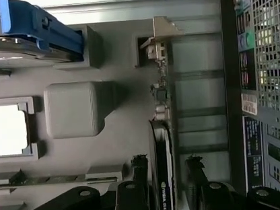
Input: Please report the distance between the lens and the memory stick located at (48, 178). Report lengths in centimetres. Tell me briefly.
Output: 27.9 centimetres from the camera.
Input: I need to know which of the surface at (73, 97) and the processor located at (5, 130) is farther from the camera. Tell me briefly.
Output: The farther one is the processor located at (5, 130).
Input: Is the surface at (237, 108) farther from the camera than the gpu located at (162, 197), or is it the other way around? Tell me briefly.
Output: That's the surface at (237, 108).
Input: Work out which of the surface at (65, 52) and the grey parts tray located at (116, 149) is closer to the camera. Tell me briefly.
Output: The surface at (65, 52) is in front.
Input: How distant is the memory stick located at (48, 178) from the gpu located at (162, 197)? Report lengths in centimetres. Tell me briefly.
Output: 13.1 centimetres
